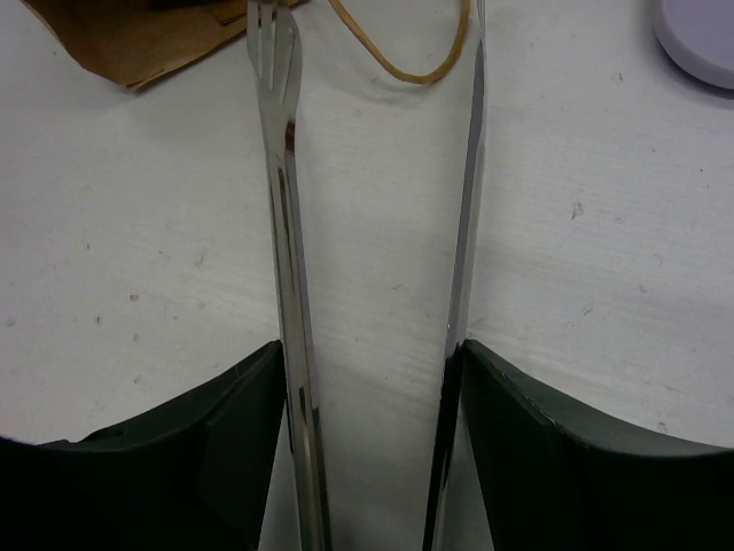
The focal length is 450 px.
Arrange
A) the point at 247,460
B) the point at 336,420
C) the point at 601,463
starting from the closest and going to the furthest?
the point at 601,463 < the point at 247,460 < the point at 336,420

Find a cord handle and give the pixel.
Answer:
[422, 79]

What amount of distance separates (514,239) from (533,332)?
0.035 meters

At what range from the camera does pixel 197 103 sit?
0.202 metres

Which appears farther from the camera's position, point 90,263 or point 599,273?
point 90,263

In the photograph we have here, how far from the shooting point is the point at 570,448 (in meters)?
0.072

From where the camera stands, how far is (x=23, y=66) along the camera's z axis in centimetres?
22.2

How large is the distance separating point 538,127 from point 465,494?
0.456 feet

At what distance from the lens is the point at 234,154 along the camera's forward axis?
7.51 inches

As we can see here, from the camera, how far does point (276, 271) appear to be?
16.8 cm

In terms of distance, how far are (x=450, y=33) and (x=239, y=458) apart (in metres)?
0.192

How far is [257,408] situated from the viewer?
110mm

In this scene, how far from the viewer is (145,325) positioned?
0.555 ft

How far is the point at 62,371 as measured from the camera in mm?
166

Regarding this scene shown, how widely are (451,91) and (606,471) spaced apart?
0.167 metres

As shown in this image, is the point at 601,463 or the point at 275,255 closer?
the point at 601,463

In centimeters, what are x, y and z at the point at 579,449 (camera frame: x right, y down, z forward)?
(3.1, 2.6, 6.9)

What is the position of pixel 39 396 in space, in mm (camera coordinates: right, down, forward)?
(-124, 42, 164)
